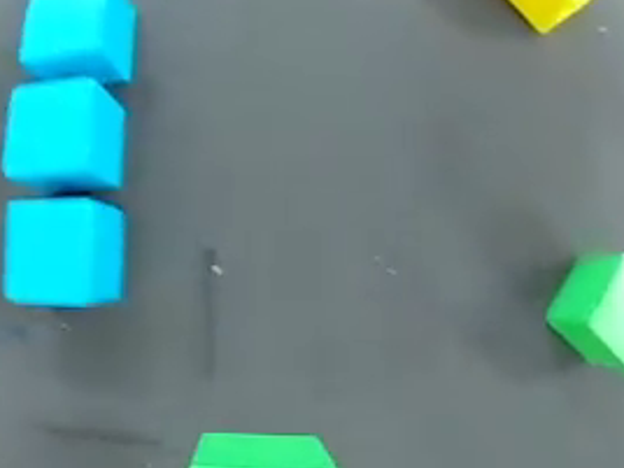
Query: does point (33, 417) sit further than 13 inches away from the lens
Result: No.
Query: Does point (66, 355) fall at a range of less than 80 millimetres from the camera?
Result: No.
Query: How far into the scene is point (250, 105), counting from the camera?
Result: About 16.5 centimetres.
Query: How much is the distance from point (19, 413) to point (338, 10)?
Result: roughly 19.2 centimetres
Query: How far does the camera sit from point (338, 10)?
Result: The camera is 17.1 centimetres from point (338, 10).
